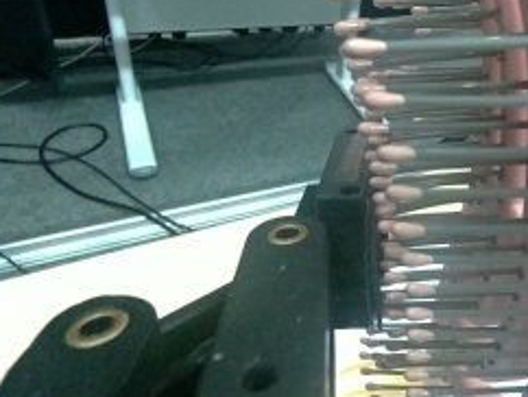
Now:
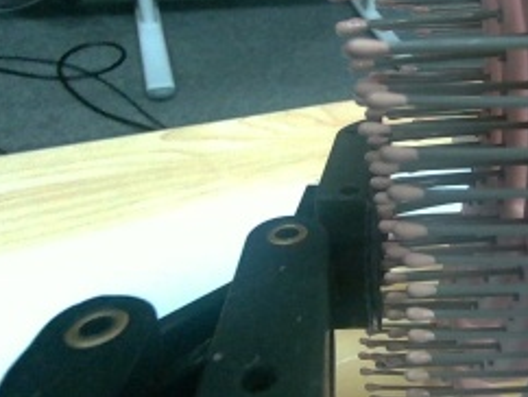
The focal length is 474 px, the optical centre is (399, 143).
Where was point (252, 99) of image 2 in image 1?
[233, 172]
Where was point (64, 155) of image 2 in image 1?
[71, 274]
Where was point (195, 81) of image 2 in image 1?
[177, 158]
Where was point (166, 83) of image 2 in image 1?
[149, 162]
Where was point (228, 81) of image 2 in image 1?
[209, 156]
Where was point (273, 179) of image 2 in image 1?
hidden
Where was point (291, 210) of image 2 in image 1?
hidden
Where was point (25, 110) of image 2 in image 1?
[5, 197]
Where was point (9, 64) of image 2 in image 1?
out of view
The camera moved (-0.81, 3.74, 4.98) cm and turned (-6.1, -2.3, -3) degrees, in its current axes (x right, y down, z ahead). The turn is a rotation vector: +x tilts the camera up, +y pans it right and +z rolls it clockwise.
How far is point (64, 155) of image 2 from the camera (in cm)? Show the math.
In image 1: (71, 274)
Lens distortion: small
Without the rotation = (71, 274) rotated by (6.1, 2.3, 3) degrees = (100, 203)
Parallax in y = 203 − 155 = 48 px
Pixels from centre = 203 − 143 = 60 px
Depth = (focal length × move down − pixels from centre × move ahead) / parallax = (474 × 3.74 − 60 × 4.98) / 48 = (1772.76 − 298.8) / 48 = 1473.96 / 48 = 30.7 cm
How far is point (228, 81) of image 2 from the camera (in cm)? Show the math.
In image 1: (209, 156)
Lens distortion: small
Without the rotation = (209, 156) rotated by (6.1, 2.3, 3) degrees = (231, 96)
Parallax in y = 96 − 81 = 15 px
Pixels from centre = 96 − 143 = -47 px
Depth = (focal length × move down − pixels from centre × move ahead) / parallax = (474 × 3.74 − (-47) × 4.98) / 15 = (1772.76 − (-234.06)) / 15 = 2006.82 / 15 = 133.8 cm
